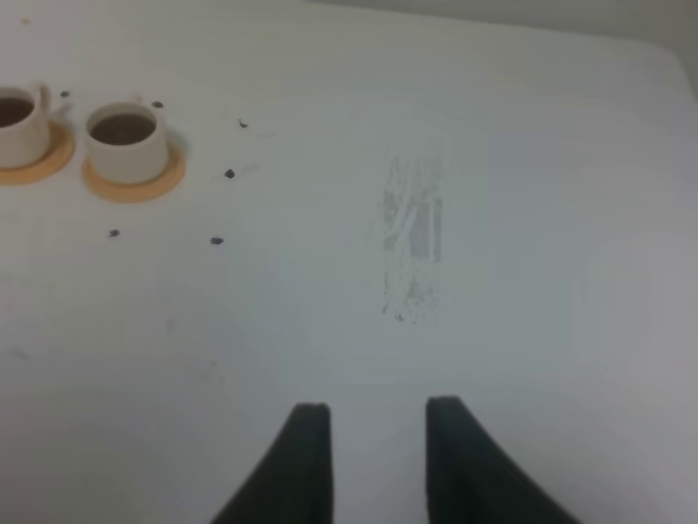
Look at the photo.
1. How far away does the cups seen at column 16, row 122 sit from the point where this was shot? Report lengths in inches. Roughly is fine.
Its depth is about 19 in.
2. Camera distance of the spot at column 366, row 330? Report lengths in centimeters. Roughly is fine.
About 43 cm.
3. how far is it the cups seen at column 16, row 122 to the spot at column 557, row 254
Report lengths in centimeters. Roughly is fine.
About 40 cm, straight-line.
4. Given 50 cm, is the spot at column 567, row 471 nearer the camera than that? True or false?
true
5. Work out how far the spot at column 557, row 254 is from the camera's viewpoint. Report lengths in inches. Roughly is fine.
19 in, roughly.
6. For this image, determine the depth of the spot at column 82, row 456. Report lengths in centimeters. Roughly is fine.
Close to 36 cm.
